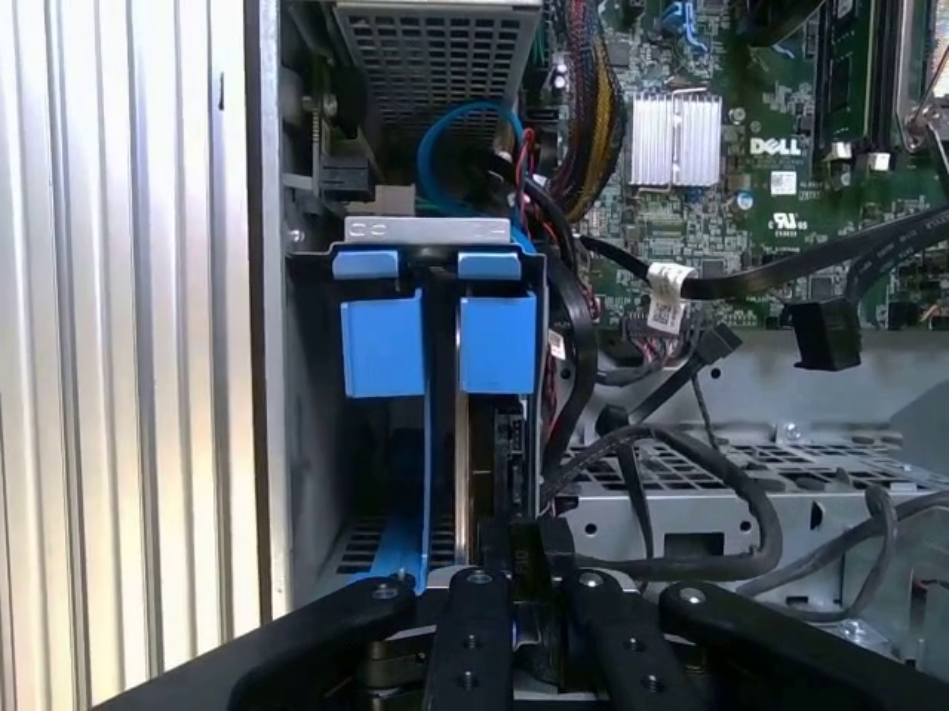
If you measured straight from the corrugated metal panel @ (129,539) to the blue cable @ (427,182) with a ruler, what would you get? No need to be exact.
25 centimeters

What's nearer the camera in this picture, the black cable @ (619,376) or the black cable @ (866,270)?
the black cable @ (866,270)

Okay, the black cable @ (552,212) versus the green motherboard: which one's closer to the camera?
the black cable

